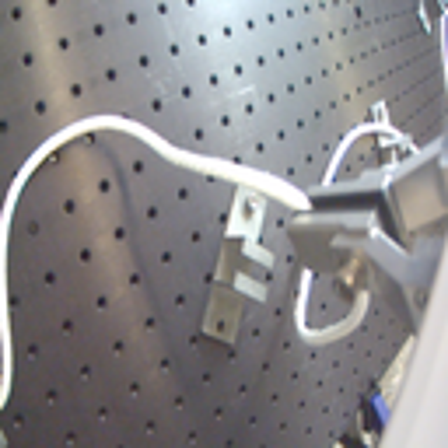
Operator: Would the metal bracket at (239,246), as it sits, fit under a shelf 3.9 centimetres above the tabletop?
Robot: yes
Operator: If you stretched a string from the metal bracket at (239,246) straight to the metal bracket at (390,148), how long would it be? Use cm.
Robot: roughly 22.7 centimetres
